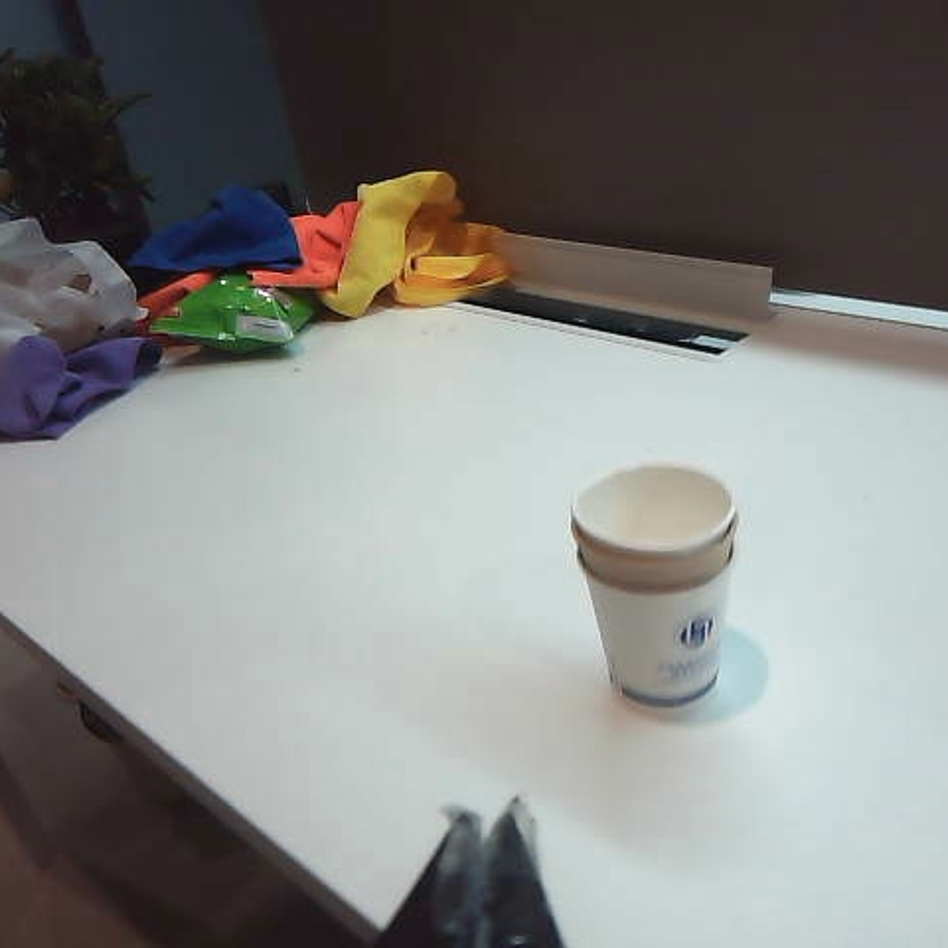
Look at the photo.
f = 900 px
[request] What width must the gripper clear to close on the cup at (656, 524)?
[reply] 6.3 centimetres
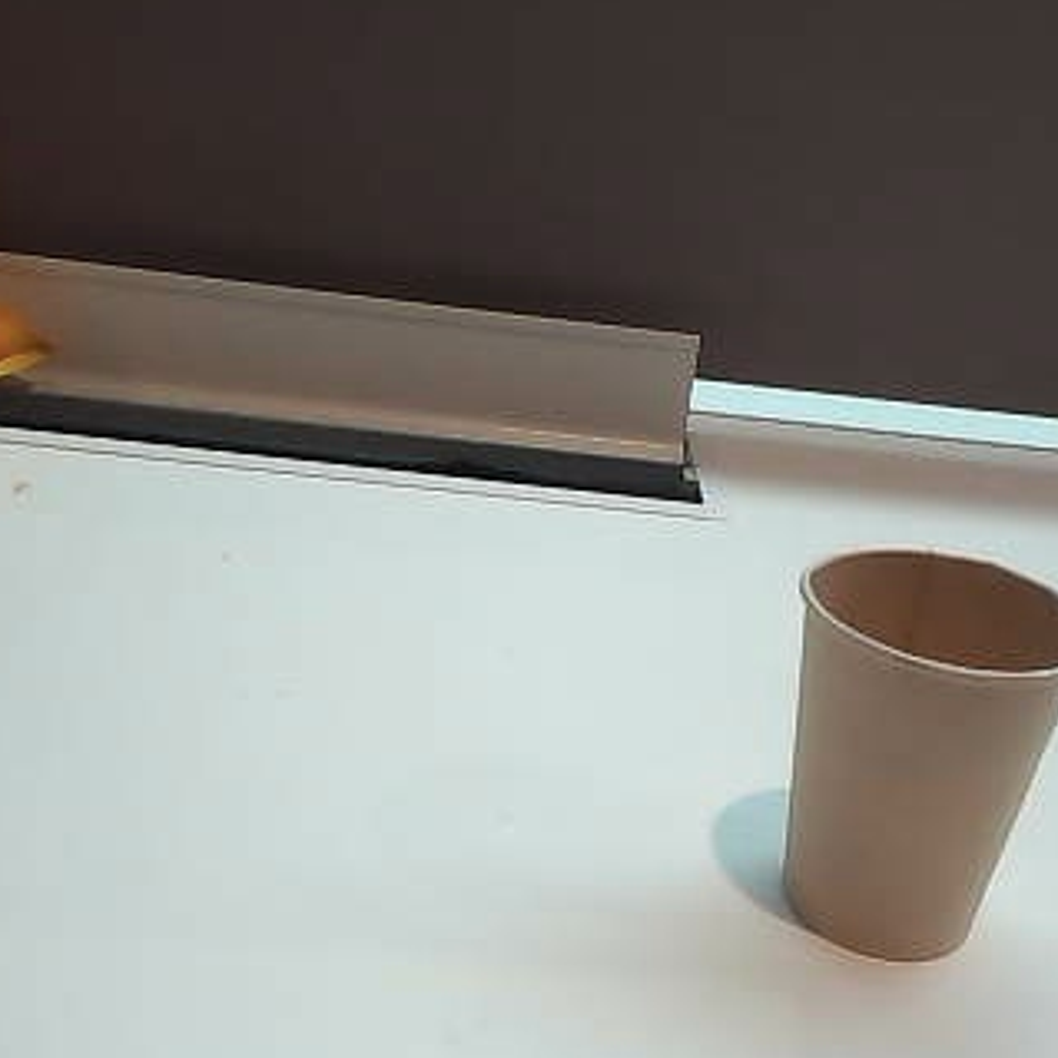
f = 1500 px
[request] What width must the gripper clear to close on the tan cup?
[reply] 5.9 centimetres
